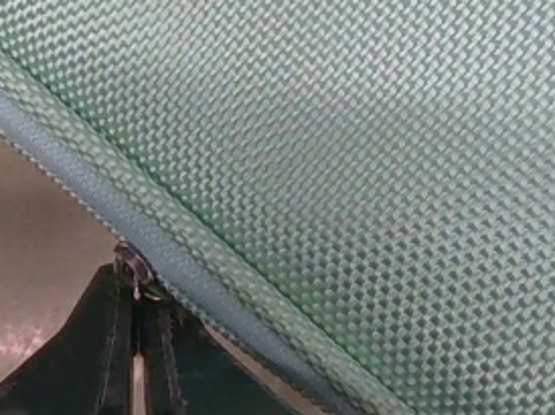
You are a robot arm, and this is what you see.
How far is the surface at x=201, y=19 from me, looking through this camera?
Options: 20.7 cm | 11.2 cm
11.2 cm

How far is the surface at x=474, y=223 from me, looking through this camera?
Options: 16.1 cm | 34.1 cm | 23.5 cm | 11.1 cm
11.1 cm

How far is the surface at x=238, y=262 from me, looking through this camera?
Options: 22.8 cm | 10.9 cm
10.9 cm

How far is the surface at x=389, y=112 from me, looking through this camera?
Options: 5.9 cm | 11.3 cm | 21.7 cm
11.3 cm

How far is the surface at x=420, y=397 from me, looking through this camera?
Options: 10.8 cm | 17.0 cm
10.8 cm

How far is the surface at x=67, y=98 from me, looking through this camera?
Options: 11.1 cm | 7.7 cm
11.1 cm

